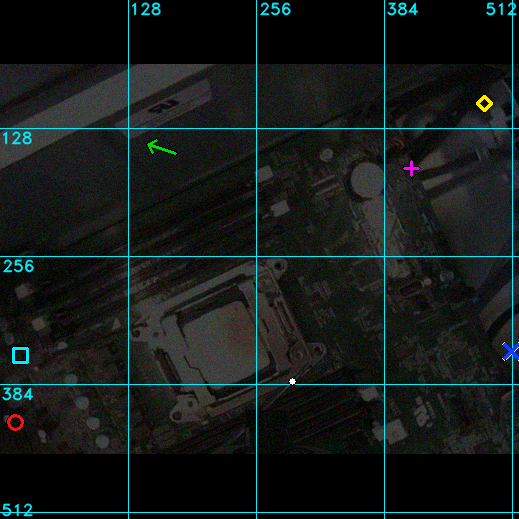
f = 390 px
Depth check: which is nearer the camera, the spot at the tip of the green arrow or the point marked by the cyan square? The closer one is the spot at the tip of the green arrow.
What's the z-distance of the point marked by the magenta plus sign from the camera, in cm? Somewhere near 24 cm.
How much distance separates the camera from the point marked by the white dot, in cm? I'd estimate 23 cm.
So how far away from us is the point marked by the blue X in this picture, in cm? The camera is 25 cm from the point marked by the blue X.
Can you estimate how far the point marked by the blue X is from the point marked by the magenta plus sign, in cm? Roughly 13 cm.
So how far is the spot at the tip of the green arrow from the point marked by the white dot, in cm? It's about 16 cm.
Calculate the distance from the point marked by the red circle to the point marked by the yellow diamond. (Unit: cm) Roughly 34 cm in a straight line.
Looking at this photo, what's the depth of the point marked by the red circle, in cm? Roughly 22 cm.
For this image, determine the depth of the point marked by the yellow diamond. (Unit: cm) That's 25 cm.
